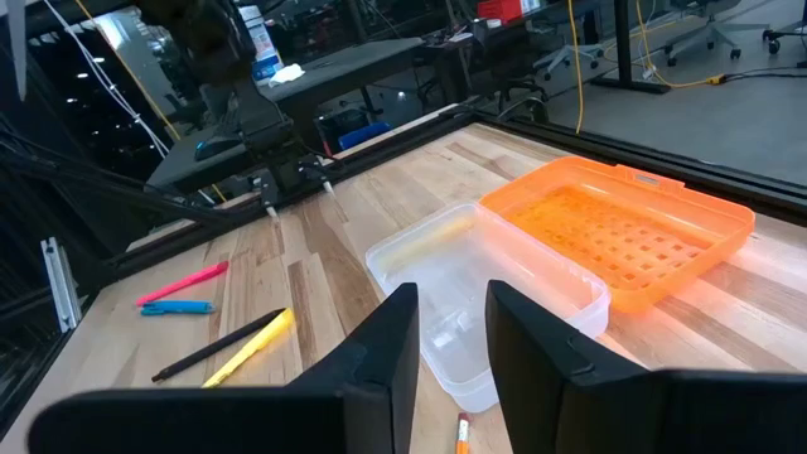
What left/right and up/down correction puts the yellow marker located at (275,327) dead ahead of the jaws in inches? Leave out the unit. Positive means right and down.
Answer:
-5.9, 7.4
How far forward along the tool axis does the yellow marker located at (275,327) sit relative to the gripper's fingertips in inches? Leave out the unit.
Answer:
10.1
How far left or right of the fingertips is the orange tray located at (646,231) in inches? Leave out the unit. Count right as positive.
Answer:
7.9
find the forward offset of the orange tray located at (646,231) from the fingertips along the gripper's axis
Report lengths in inches. Leave out the unit.
Answer:
9.6
